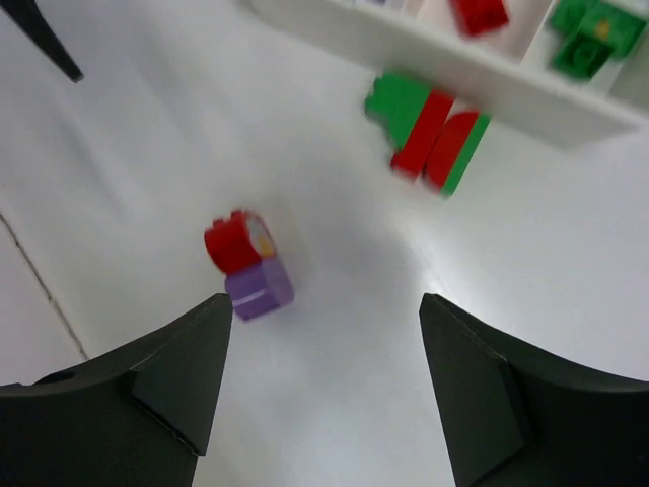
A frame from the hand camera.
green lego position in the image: column 595, row 31
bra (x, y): No bra visible
